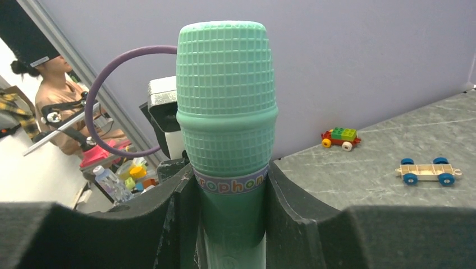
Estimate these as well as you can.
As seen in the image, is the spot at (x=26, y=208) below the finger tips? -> yes
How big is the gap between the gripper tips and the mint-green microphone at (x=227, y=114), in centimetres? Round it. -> 7
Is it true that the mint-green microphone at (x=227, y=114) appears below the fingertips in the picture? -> no
